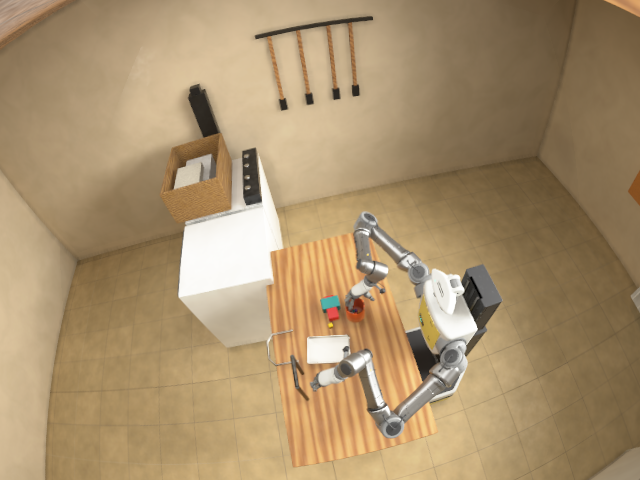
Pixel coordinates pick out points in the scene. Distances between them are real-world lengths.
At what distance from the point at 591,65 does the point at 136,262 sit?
522.9 centimetres

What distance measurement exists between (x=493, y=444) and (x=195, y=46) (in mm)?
3582

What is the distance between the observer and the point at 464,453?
5.879 feet

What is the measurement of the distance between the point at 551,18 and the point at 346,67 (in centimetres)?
218.9

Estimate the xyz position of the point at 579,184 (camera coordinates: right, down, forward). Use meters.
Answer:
(2.933, -0.627, 2.906)

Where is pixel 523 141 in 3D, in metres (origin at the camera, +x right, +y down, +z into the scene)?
(2.447, -1.184, 3.343)

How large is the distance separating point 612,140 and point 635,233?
939mm

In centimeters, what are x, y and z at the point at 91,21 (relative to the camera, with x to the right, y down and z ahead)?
(-166.9, -159.6, 163.6)

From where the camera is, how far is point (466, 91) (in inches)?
108.24

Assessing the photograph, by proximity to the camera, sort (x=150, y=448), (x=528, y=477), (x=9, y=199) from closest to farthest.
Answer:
(x=528, y=477) < (x=150, y=448) < (x=9, y=199)

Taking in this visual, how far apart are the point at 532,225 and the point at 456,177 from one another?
1.010 metres

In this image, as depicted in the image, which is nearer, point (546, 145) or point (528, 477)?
point (528, 477)

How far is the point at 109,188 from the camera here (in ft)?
9.163

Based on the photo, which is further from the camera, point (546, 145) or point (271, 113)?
point (546, 145)

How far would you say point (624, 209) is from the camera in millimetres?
2295

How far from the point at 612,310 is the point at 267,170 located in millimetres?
3586

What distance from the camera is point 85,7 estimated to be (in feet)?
5.044

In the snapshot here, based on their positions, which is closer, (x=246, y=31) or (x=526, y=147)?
(x=246, y=31)

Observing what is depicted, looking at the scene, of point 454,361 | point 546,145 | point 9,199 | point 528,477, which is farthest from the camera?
point 546,145

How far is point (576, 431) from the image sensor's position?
1.661 meters

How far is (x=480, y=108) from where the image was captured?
9.579ft

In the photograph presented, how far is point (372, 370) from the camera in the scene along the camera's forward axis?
1.208m

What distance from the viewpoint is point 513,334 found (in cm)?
227.3
